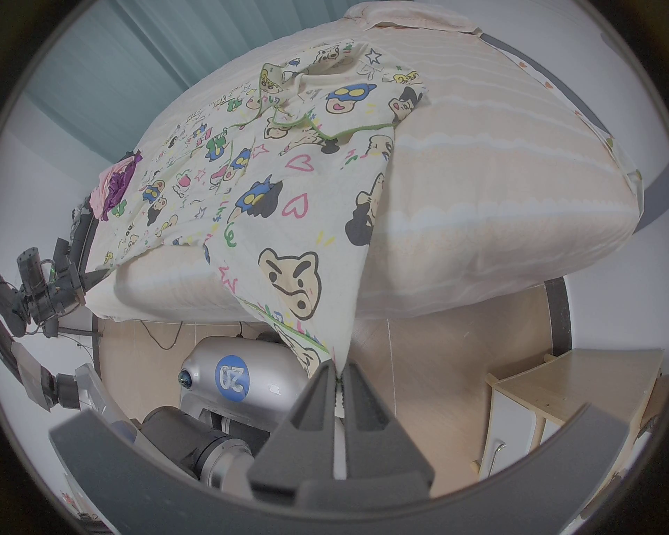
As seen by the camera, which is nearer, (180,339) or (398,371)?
(398,371)

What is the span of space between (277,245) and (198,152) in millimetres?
284

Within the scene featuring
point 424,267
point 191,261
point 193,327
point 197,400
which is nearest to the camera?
point 424,267

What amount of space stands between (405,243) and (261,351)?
0.349 meters

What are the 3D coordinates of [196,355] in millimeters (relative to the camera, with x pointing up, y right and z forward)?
(-215, -338, 351)

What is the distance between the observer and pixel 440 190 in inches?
4.91

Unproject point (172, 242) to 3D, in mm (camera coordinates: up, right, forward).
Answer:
(32, -197, 174)

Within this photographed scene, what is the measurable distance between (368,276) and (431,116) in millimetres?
186

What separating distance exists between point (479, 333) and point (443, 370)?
156mm

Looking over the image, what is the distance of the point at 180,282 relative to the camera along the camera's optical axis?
0.183 metres

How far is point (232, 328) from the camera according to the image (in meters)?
0.623

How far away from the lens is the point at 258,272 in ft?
0.383

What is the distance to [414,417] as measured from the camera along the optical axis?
1.366ft

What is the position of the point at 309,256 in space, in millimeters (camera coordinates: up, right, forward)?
(7, -14, 104)

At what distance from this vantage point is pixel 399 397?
0.443 meters

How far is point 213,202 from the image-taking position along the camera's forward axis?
168 mm

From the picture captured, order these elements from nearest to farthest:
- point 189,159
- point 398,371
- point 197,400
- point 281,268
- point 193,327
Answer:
point 281,268 < point 189,159 < point 197,400 < point 398,371 < point 193,327

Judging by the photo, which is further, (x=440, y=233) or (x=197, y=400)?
(x=197, y=400)

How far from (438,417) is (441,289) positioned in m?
0.532

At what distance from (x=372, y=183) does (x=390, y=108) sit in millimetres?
100

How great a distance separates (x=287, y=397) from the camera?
28.9cm

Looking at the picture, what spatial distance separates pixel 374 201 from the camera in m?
0.105

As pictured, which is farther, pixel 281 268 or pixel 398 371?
pixel 398 371
